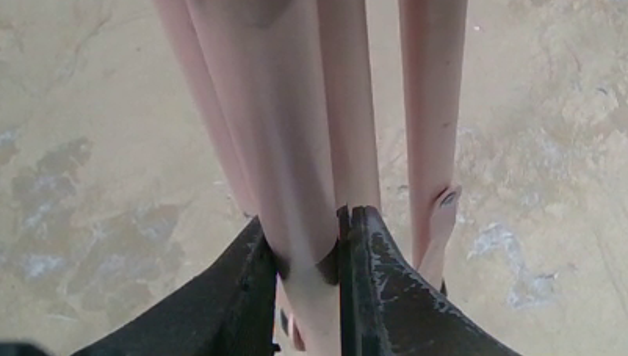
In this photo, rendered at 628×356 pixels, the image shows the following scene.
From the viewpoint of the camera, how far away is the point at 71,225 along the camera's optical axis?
0.448 metres

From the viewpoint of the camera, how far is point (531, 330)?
399 mm

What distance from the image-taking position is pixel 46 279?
0.435 m

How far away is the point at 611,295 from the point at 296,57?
375 millimetres

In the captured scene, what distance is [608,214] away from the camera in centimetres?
42.4

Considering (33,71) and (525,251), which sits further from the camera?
(33,71)

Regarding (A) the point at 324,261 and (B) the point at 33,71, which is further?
(B) the point at 33,71

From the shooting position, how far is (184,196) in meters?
0.451

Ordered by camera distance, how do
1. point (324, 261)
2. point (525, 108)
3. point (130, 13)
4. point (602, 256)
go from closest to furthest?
point (324, 261) → point (602, 256) → point (525, 108) → point (130, 13)

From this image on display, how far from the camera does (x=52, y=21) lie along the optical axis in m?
0.520

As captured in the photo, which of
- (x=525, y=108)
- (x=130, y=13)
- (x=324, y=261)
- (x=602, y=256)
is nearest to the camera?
(x=324, y=261)

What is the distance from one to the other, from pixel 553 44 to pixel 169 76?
282 mm

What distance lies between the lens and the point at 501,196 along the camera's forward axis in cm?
43.4

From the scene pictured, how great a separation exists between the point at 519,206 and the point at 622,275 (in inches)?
2.90

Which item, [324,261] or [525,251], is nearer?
[324,261]

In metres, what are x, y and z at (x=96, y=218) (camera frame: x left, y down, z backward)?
(0.140, 0.025, -0.449)

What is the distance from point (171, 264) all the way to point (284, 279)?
31.0 centimetres

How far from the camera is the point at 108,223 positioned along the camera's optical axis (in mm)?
447

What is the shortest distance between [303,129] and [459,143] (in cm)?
36.8

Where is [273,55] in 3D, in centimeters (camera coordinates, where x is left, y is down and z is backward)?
(0.5, -1.5, -8.4)

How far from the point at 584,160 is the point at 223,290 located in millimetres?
392

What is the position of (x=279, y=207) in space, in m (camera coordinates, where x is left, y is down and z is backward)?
(0.006, 0.005, -0.114)

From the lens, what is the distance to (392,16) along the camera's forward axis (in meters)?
0.498
